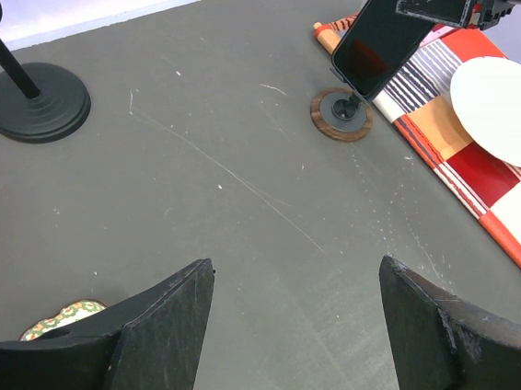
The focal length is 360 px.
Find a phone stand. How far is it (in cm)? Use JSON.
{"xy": [341, 117], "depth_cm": 51.5}
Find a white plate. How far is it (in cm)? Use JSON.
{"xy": [510, 110], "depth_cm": 56.6}
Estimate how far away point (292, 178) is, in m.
0.471
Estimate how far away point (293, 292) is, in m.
0.414
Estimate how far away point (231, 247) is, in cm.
42.0
